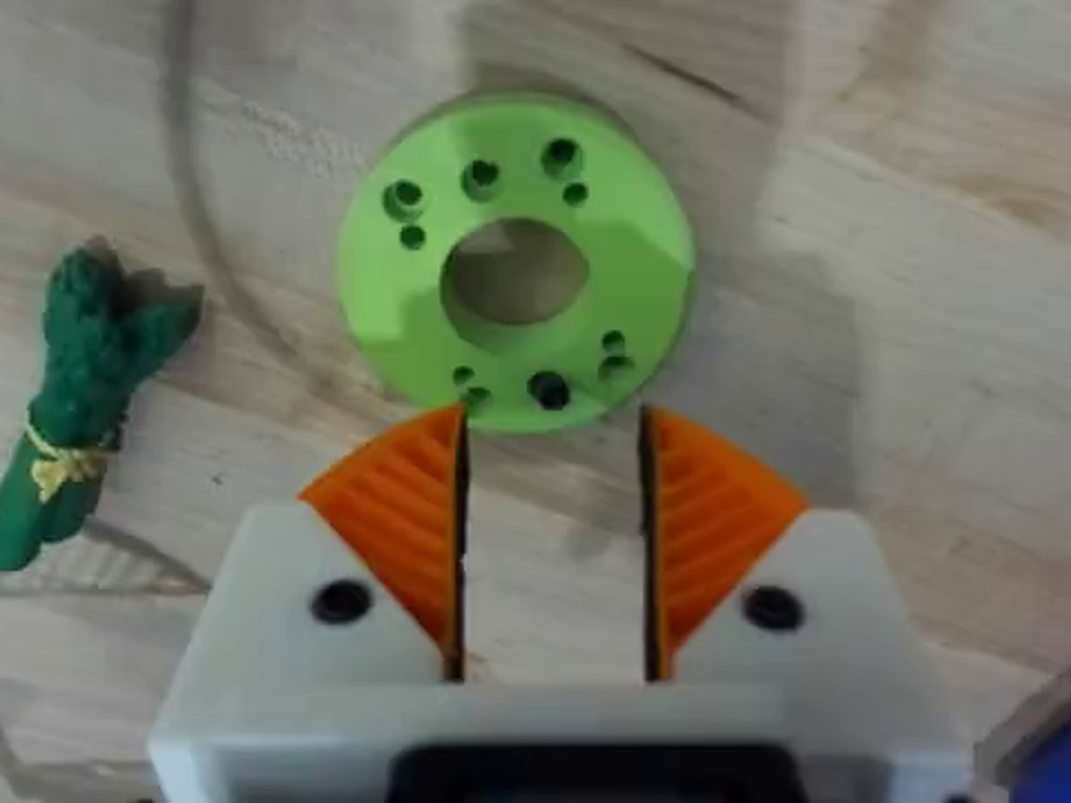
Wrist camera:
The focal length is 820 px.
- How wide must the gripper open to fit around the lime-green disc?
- 8.6 centimeters
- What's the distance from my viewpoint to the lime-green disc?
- 18.4 centimeters
